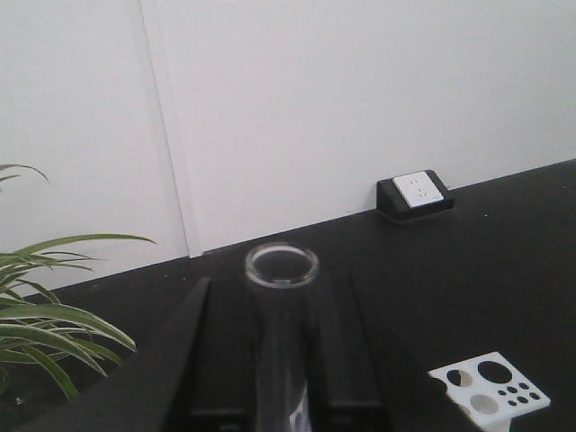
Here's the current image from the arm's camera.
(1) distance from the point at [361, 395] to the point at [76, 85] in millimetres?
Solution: About 769 mm.
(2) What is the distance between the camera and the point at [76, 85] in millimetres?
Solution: About 727 mm.
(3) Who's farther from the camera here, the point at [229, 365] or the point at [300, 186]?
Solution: The point at [300, 186].
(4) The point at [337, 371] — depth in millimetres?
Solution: About 79 mm.
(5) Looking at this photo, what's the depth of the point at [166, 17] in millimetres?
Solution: About 744 mm.
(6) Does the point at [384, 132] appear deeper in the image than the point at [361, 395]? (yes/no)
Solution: Yes.
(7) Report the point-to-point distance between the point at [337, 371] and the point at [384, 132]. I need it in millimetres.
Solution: About 942 mm.
